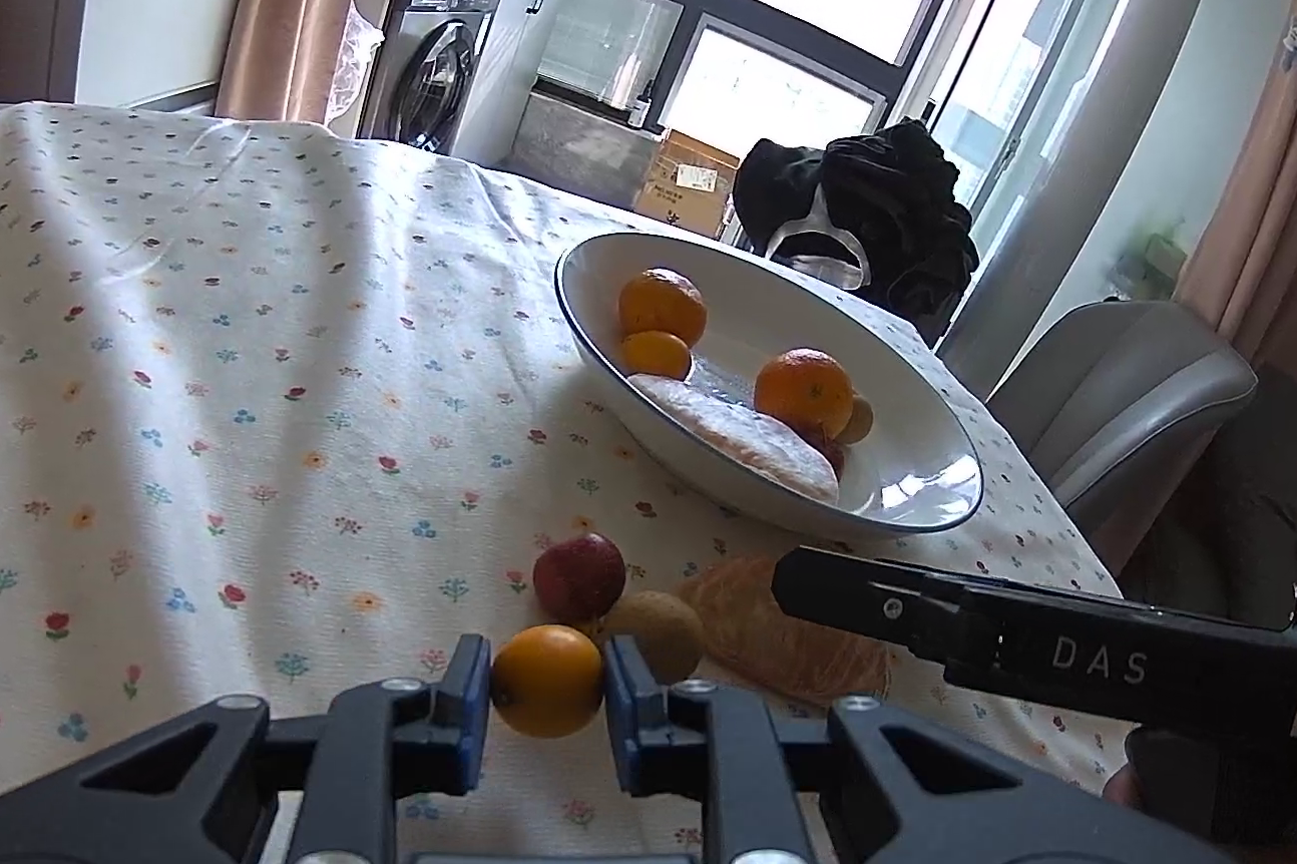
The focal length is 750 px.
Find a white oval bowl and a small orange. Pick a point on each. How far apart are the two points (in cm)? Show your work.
White oval bowl: pixel (912, 474), depth ≈ 31.2 cm
Small orange: pixel (657, 303), depth ≈ 31.3 cm
Difference in the image plane ≈ 14.0 cm
Depth difference = 31.3 - 31.2 = 0.1 cm
Straight-line distance = √(difference in the image plane² + depth difference²) = √(14.0² + 0.1²) = 14.0 cm
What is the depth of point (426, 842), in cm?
14.7
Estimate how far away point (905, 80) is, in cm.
221.3
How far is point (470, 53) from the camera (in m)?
1.804
